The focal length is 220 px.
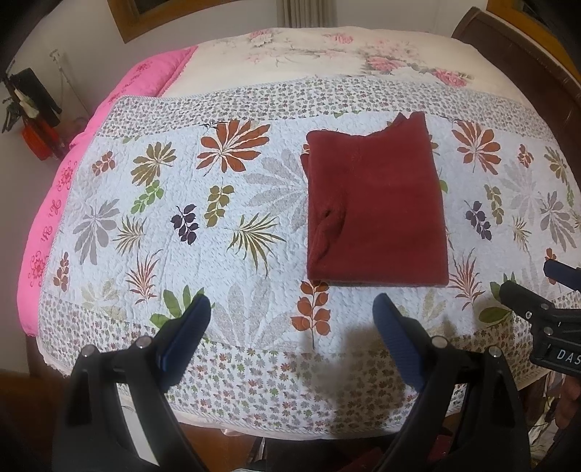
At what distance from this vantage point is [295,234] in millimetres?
358

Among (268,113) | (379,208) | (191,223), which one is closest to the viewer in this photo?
(379,208)

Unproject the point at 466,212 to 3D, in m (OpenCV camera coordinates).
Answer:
(0.346, -0.051, 0.338)

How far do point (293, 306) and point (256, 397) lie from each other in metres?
0.159

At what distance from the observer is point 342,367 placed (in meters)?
0.276

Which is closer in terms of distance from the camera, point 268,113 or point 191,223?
point 191,223

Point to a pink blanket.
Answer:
(73,153)

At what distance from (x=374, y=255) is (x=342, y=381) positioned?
0.622 feet

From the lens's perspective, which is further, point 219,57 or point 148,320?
point 219,57

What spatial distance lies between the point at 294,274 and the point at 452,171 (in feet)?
1.259

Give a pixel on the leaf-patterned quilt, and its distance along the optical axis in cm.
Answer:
(189,203), 40.0 cm

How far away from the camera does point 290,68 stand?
54.2 cm

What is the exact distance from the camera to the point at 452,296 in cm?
28.4

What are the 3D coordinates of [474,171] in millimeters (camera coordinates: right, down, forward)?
(404, -148, 350)

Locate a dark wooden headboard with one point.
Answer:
(527, 47)

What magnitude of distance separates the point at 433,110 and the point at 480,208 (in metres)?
0.256

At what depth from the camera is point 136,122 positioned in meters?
0.486

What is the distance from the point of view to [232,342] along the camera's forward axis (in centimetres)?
30.1

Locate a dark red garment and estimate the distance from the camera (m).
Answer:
[376,203], 0.322 m

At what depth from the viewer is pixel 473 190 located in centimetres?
34.3

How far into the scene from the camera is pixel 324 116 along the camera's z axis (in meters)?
0.444

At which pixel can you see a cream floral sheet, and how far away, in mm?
(327, 55), 589 mm
